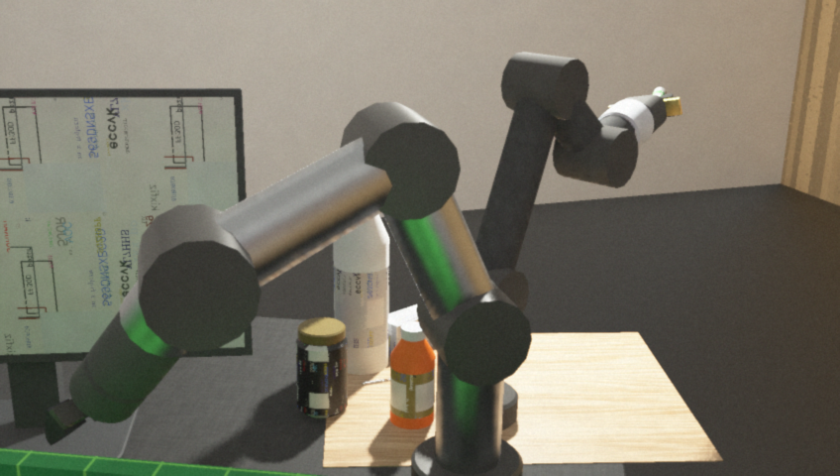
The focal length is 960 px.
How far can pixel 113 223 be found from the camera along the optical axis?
108.9 centimetres

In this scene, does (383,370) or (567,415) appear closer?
(567,415)

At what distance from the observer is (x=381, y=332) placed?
52.47 inches

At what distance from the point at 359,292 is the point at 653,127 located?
1.479 ft

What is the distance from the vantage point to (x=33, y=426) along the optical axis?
45.93 inches

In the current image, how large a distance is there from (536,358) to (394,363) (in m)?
0.296

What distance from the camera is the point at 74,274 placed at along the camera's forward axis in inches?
43.41

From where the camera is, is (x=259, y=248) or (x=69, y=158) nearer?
(x=259, y=248)

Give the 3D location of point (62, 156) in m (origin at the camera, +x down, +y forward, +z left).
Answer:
(-0.090, 1.059, 0.392)

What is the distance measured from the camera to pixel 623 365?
1380mm

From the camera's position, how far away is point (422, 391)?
3.880 feet

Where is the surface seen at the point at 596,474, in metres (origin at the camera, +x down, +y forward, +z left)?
(0.272, 1.109, -0.203)

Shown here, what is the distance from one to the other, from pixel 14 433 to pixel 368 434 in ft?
1.390

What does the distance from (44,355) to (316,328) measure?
320 mm

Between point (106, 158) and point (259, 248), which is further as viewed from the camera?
point (106, 158)

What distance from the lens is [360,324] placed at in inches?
51.72

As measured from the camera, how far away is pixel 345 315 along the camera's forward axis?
4.317 feet
